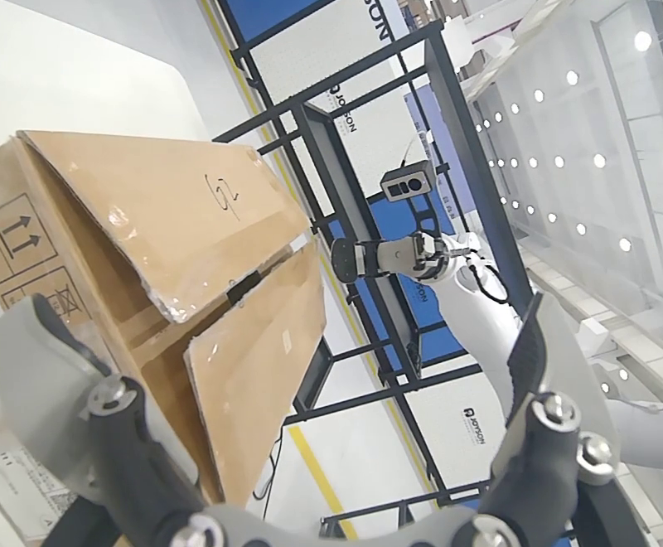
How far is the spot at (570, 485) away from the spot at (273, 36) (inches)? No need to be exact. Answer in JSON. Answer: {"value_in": 135}
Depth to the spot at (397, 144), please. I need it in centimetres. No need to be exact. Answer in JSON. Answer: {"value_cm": 297}
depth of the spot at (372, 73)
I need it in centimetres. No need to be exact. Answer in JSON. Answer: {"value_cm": 291}
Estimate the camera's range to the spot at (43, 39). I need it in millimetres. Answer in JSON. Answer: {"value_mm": 436}
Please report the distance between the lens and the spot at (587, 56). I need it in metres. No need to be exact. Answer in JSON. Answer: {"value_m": 4.72}
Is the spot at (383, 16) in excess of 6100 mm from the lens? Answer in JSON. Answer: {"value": false}
